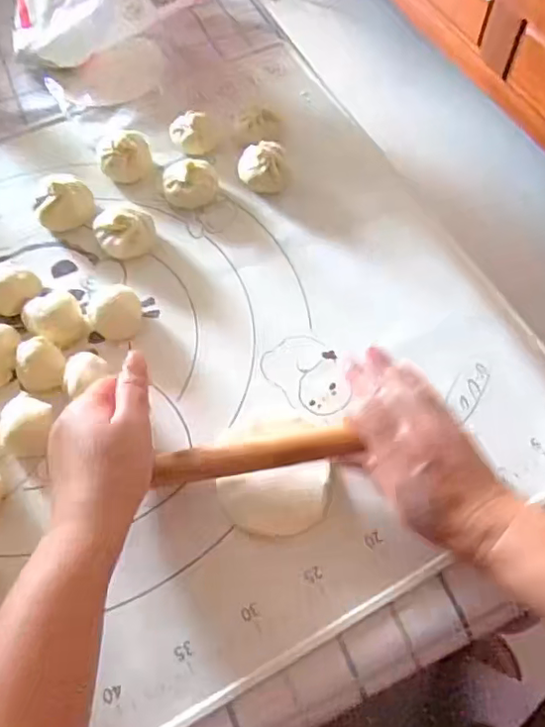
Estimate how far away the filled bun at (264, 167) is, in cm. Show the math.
Endpoints: (261, 140), (261, 194)
Physical size ≈ 5.4 cm
Size in the image = 194 - 140 = 54 px
Focal length ≈ 550 px
Depth = focal length · physical size / size in the image = 550 · 5.4 / 54 = 55.0 cm
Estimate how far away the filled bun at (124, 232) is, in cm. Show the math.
Endpoints: (92, 230), (156, 230)
Physical size ≈ 5.9 cm
Size in the image = 156 - 92 = 64 px
Depth = focal length · physical size / size in the image = 550 · 5.9 / 64 = 50.7 cm
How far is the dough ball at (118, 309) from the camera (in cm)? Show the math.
Endpoints: (114, 284), (114, 342)
Physical size ≈ 5.0 cm
Size in the image = 342 - 284 = 58 px
Depth = focal length · physical size / size in the image = 550 · 5.0 / 58 = 47.4 cm
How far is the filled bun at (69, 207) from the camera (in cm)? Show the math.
Endpoints: (35, 207), (96, 207)
Physical size ≈ 5.9 cm
Size in the image = 96 - 35 = 61 px
Depth = focal length · physical size / size in the image = 550 · 5.9 / 61 = 53.2 cm
